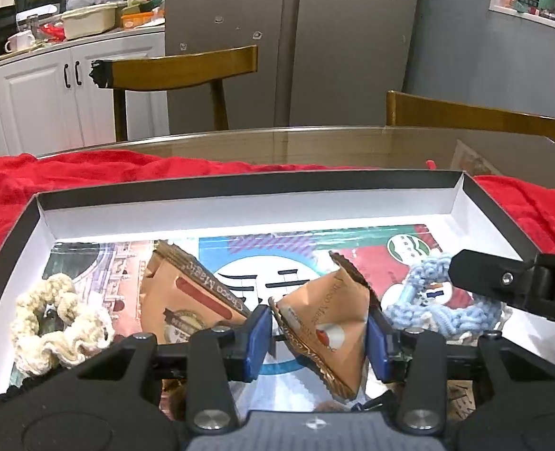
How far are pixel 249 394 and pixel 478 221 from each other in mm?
197

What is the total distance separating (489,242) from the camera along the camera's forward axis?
8.58 inches

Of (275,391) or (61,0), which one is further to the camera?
(61,0)

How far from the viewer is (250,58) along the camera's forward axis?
84.5 cm

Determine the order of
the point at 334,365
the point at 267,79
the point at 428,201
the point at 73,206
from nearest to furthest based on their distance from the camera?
the point at 334,365 → the point at 73,206 → the point at 428,201 → the point at 267,79

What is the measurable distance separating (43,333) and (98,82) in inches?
35.06

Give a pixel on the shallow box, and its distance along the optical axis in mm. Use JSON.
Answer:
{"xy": [247, 217], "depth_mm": 237}

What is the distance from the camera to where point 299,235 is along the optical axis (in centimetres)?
23.1

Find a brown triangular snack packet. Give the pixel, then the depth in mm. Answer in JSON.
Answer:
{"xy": [335, 329], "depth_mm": 134}

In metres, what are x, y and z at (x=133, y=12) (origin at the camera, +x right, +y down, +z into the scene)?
(-0.723, -1.014, 1.383)

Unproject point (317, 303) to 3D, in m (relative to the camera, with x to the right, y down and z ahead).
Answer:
(0.016, 0.031, 0.138)

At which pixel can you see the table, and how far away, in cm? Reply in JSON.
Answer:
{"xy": [318, 145], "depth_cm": 39.4}

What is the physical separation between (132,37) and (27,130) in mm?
693

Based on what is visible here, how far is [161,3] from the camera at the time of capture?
138.1 centimetres

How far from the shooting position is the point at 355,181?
0.798 feet

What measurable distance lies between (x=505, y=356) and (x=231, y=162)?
31.1 cm

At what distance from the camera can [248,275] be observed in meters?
0.204

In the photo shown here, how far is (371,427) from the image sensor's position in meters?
0.056

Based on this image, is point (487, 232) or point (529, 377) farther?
point (487, 232)

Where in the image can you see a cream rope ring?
[60,317]

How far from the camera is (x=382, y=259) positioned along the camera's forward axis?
8.50 inches
